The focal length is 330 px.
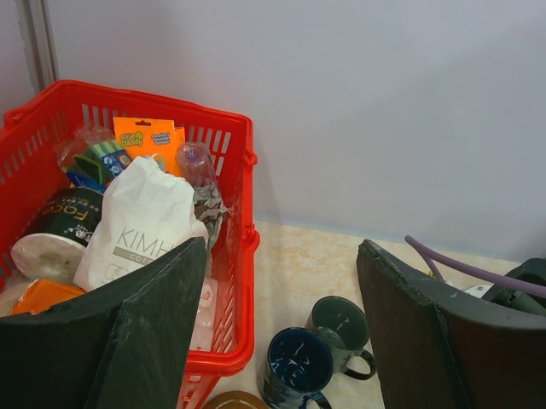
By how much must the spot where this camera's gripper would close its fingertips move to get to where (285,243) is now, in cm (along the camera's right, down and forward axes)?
(1.6, 6.3, 56.6)

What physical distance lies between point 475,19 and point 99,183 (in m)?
0.64

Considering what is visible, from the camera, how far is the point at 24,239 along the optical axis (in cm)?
38.6

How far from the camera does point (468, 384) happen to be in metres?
0.06

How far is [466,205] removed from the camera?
30.25 inches

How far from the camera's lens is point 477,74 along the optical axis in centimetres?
58.1

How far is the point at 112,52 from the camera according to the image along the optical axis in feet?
1.76

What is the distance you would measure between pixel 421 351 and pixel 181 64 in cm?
57.8

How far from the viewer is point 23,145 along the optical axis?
431 mm

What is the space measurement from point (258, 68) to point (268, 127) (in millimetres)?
110

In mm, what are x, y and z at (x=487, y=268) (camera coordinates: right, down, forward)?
(528, 160, 830)

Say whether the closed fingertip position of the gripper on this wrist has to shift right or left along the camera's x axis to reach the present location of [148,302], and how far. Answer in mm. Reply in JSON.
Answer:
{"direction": "left", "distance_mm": 35}

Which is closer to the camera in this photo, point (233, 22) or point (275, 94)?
point (233, 22)

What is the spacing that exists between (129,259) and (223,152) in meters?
0.31

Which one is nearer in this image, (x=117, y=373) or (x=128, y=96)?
(x=117, y=373)

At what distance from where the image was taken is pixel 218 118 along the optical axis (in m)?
0.58

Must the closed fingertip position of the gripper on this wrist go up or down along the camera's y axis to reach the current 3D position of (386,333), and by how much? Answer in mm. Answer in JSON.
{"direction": "down", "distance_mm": 22}

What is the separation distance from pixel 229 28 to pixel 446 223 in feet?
2.12

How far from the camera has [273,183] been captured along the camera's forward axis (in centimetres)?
71.2

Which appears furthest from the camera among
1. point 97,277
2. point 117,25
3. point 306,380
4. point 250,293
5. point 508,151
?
point 508,151

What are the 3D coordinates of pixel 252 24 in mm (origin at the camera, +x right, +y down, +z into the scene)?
(-38, -283, 518)

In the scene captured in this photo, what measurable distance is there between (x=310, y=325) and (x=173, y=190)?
27.7 cm

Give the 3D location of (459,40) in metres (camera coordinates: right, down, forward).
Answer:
(0.301, -0.272, 0.545)

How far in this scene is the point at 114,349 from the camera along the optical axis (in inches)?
2.79

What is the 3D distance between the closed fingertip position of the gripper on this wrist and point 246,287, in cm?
16.7

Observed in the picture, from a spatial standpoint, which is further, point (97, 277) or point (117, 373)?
point (97, 277)

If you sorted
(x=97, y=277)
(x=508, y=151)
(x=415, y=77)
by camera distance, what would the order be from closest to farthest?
(x=97, y=277)
(x=415, y=77)
(x=508, y=151)
